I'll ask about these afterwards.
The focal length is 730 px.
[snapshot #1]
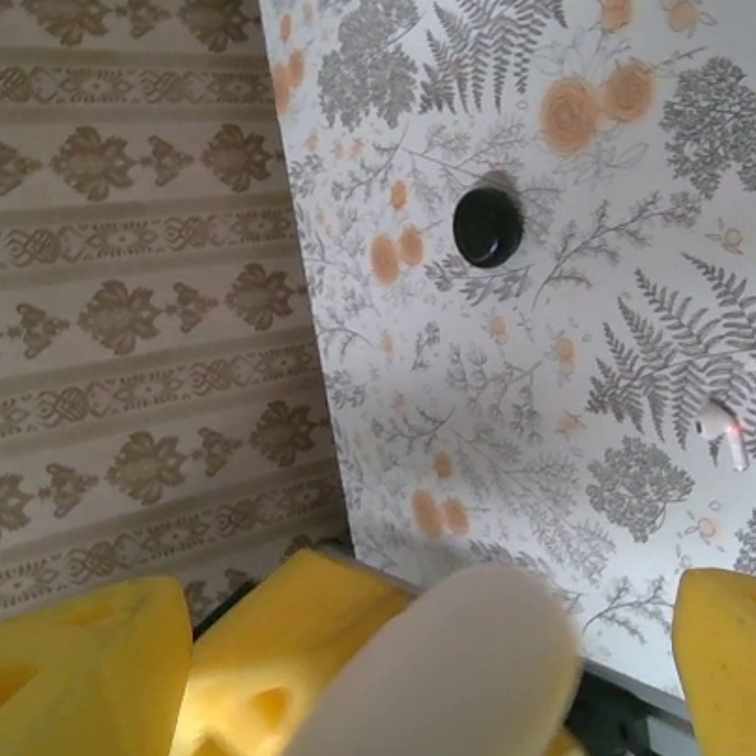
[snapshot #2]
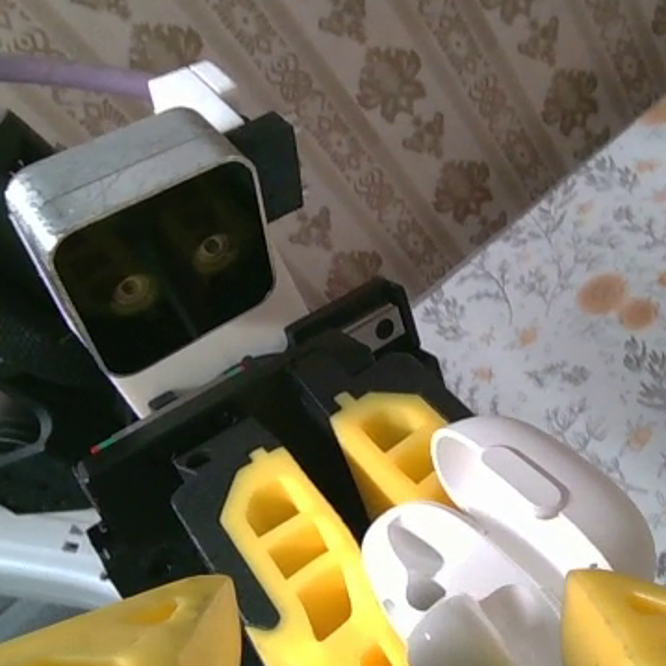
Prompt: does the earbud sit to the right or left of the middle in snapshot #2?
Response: Right.

